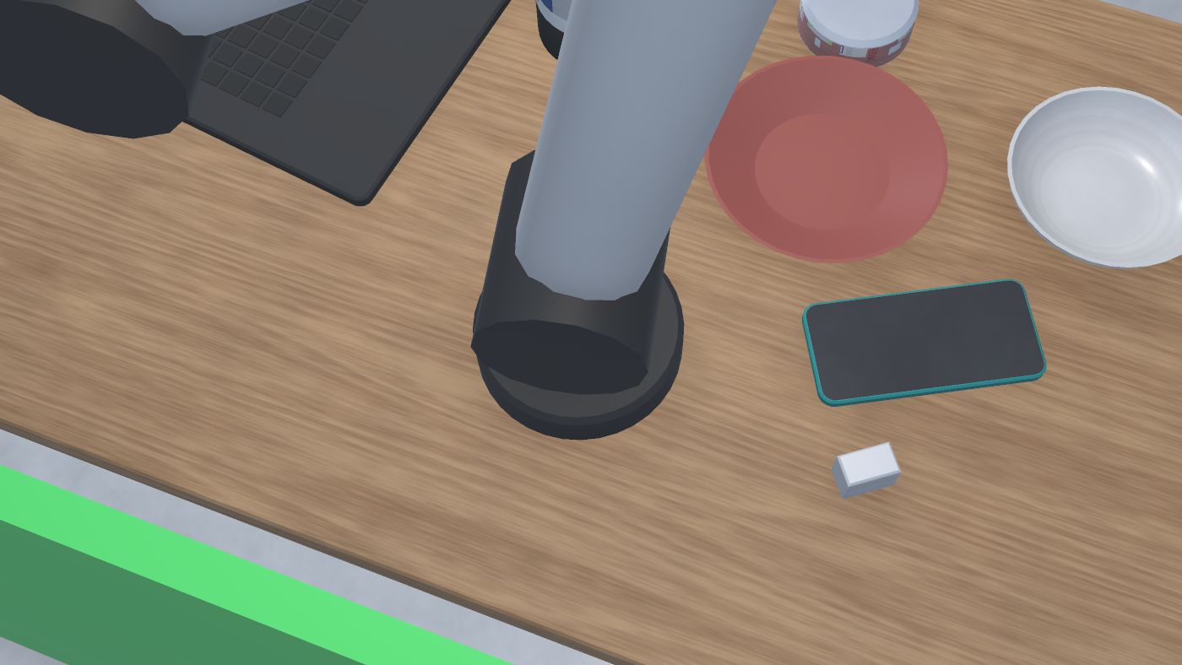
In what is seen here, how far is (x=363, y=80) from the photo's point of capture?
1.00m

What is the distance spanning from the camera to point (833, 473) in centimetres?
88.3

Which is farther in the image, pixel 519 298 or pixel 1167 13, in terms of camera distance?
pixel 1167 13

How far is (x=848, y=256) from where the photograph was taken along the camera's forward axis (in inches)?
36.45

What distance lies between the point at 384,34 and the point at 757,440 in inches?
16.20

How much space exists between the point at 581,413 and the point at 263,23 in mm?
401

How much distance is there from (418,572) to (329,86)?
14.46 inches

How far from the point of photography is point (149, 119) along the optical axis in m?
0.65

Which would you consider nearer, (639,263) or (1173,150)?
(639,263)

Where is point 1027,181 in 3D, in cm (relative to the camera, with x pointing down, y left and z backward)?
(-10.5, -30.4, -95.9)

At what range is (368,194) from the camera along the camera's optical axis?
3.172ft

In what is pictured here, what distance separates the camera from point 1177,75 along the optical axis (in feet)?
3.30

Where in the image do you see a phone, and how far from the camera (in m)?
(923, 343), 0.914 m

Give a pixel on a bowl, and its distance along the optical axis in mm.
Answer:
(1101, 176), 968 mm

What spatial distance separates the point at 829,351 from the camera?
0.91m

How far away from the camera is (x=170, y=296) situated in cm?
94.9

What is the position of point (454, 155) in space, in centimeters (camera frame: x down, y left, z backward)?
(-12.7, 9.8, -99.1)

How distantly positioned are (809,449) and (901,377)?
3.08 inches
